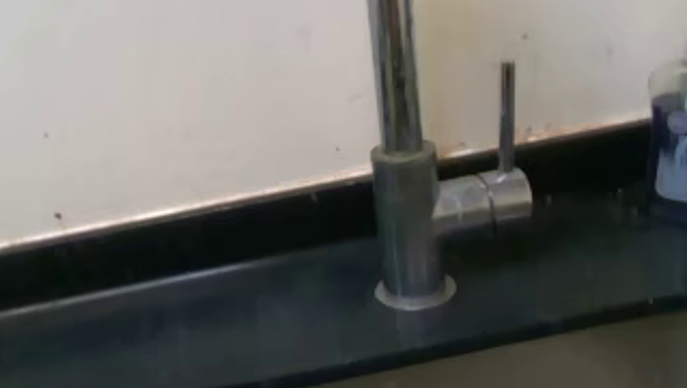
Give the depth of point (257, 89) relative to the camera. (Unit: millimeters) approximately 476 mm
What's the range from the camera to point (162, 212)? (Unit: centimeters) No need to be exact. approximately 49 cm
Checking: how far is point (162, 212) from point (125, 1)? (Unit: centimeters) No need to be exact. approximately 14 cm
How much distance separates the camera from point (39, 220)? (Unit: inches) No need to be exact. approximately 19 in
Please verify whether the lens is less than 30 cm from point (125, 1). no
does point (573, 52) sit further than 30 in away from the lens no
